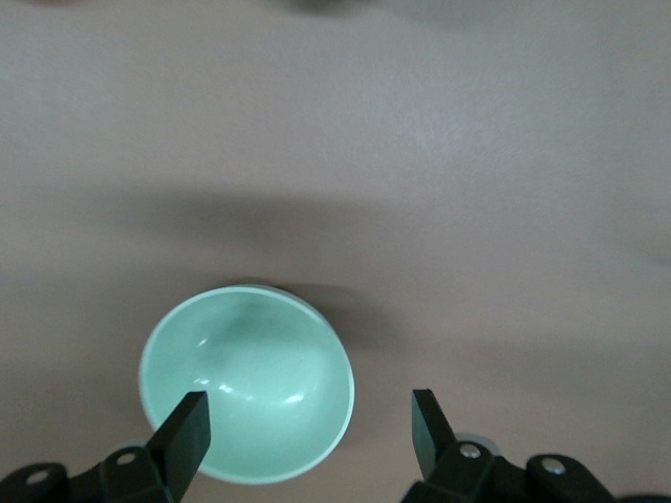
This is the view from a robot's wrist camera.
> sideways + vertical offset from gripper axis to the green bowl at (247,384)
Left: 55 mm; down: 53 mm.
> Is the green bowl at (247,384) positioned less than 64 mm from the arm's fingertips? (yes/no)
No.
